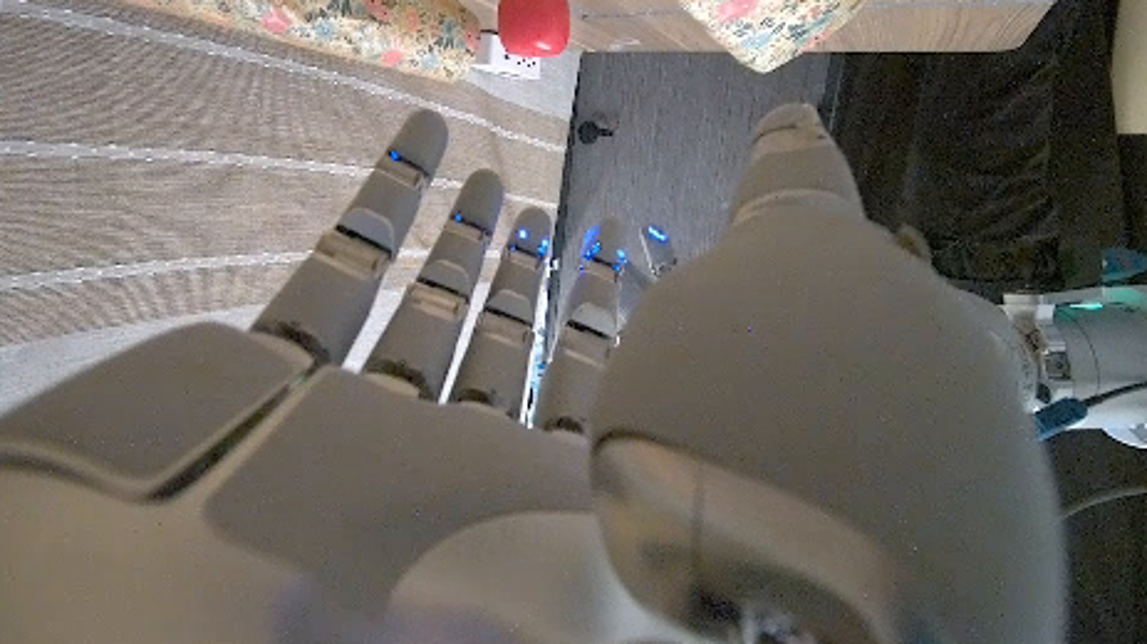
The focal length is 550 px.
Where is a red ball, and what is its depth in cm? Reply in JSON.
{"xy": [531, 8], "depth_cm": 53.0}
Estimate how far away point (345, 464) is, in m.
0.065
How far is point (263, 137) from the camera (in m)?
0.649
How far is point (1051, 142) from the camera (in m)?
1.024
